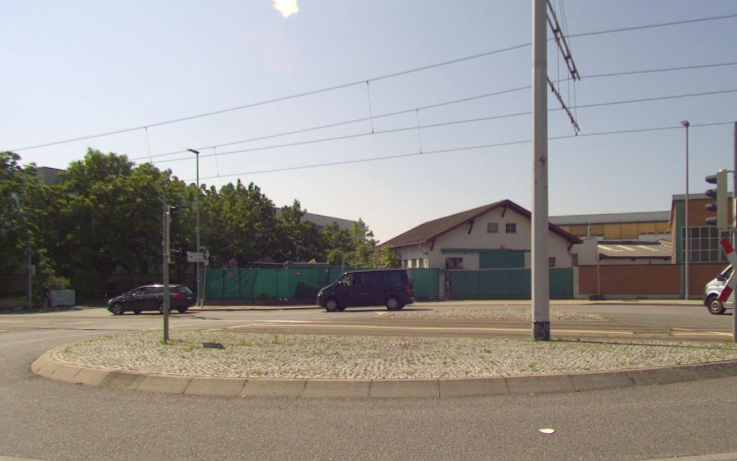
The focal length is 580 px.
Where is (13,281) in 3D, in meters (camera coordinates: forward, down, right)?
(49.96, 4.17, -29.12)

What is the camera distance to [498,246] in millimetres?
46999

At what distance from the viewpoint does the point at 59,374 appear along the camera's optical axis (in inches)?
330

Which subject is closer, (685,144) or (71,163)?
(685,144)

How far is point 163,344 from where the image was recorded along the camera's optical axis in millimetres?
11523

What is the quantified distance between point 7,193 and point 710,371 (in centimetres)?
4568

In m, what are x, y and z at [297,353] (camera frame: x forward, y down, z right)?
(9.19, 1.89, -1.11)

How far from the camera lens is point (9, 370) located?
9.37 meters

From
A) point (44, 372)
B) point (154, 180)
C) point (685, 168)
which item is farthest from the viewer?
point (154, 180)

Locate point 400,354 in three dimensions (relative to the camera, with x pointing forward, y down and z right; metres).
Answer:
(8.85, 1.85, 0.49)

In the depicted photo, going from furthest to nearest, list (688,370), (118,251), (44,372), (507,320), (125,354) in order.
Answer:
(118,251)
(507,320)
(125,354)
(44,372)
(688,370)

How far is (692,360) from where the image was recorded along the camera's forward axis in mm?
7190

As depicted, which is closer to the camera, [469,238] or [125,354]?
[125,354]

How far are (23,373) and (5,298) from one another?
129 feet

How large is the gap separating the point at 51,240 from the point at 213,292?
63.4 feet

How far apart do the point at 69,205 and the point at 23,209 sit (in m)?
3.65

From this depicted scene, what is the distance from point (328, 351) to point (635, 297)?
2649 cm

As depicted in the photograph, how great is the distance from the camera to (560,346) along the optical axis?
9.85 metres

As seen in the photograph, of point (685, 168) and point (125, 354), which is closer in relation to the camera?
point (125, 354)

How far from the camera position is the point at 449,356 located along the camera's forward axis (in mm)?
8517

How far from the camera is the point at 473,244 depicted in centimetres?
4653

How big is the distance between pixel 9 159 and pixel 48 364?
4054cm

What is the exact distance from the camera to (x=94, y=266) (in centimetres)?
4720
